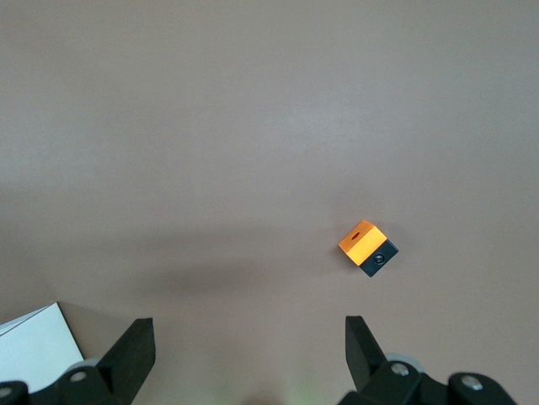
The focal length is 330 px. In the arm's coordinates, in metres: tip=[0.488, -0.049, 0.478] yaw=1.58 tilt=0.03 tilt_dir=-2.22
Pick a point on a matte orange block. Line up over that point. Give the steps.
Matte orange block: pixel (364, 238)
Going straight down, the gripper lands at: (270, 210)
Error right in the image ~ 0.168 m
Error up in the image ~ -0.042 m
Image right, in the arm's axes = (cos(yaw), sin(yaw)) = (cos(1.58), sin(1.58)) = (-0.009, 1.000)
Image up, in the arm's axes = (-sin(yaw), cos(yaw)) = (-1.000, -0.009)
Move = error right * image right + error up * image up = 0.168 * (-0.009, 1.000) + (-0.042) * (-1.000, -0.009) = (0.040, 0.168) m
Target = tip + move = (0.488, -0.049) + (0.040, 0.168) = (0.528, 0.119) m
Distance to move = sqrt(0.040**2 + 0.168**2) = 0.173 m
Lined up to begin with (within 0.02 m)? 0.173 >= 0.02, so no
